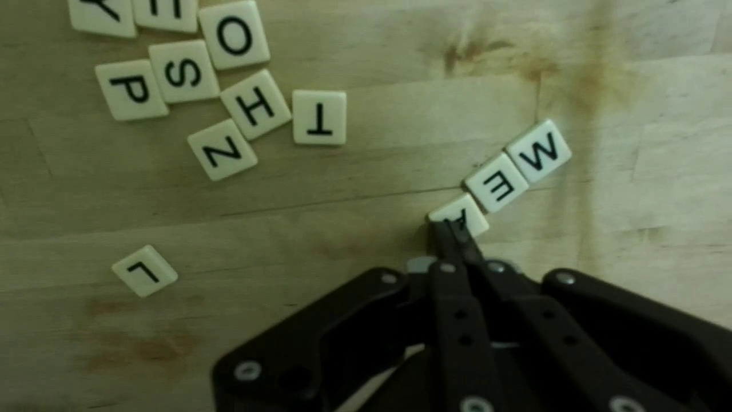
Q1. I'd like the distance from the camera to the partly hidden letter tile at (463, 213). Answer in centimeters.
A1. Approximately 17.0 centimeters.

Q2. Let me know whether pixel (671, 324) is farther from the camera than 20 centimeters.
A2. No

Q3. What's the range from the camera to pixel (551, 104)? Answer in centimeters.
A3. That's 15.4 centimeters.

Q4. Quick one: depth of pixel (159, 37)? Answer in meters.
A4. It's 0.136 meters away.

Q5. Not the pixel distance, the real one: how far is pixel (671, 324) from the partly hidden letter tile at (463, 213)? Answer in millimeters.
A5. It's about 81 millimeters.

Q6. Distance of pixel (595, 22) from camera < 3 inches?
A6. No

